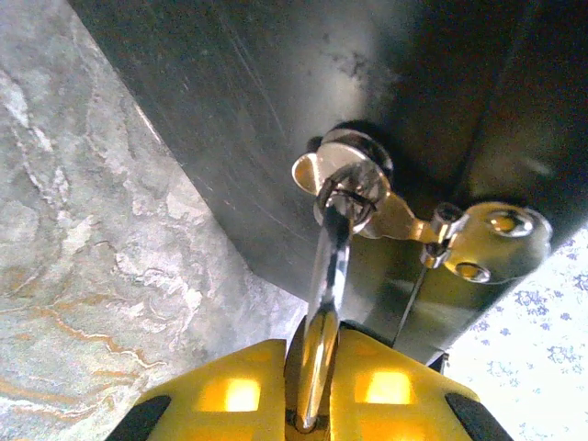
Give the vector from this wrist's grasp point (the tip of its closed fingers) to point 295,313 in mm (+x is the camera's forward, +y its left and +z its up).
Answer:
(168, 4, -32)

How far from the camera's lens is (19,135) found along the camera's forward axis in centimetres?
6.4

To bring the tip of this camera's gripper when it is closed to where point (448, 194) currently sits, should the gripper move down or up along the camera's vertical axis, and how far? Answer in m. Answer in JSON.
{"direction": "up", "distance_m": 0.040}

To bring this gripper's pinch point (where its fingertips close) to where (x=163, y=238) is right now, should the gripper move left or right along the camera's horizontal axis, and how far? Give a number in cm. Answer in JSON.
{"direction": "left", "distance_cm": 4.2}

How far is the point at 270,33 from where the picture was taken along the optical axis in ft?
0.18

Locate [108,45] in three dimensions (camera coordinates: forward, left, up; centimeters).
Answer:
(6.8, 3.6, 3.4)

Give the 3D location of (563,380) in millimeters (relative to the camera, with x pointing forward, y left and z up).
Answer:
(509, -379, -228)

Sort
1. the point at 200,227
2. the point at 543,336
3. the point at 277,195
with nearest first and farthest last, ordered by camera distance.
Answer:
the point at 277,195 < the point at 200,227 < the point at 543,336

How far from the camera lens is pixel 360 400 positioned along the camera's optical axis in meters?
0.06

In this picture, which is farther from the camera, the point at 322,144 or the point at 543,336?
the point at 543,336

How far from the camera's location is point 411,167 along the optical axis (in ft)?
0.21

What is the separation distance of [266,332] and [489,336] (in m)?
0.46

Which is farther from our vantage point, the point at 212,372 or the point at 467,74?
the point at 212,372

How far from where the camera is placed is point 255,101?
0.226 feet

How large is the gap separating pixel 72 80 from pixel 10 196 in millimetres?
25

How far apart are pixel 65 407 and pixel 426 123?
4.61 inches

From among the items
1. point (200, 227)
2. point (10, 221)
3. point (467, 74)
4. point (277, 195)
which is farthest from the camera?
point (200, 227)

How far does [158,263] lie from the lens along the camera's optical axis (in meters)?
0.11

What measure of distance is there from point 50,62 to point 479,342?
621 mm

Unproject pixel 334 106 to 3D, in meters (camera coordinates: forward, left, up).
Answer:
(0.061, -0.006, 0.019)

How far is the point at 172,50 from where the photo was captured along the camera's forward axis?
0.219ft

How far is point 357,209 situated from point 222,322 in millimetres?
117

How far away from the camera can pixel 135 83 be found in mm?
76

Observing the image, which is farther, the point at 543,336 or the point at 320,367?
the point at 543,336

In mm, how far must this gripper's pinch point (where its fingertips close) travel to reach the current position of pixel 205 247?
56

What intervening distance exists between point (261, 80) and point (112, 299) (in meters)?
0.07

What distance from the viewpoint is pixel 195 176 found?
0.11 meters
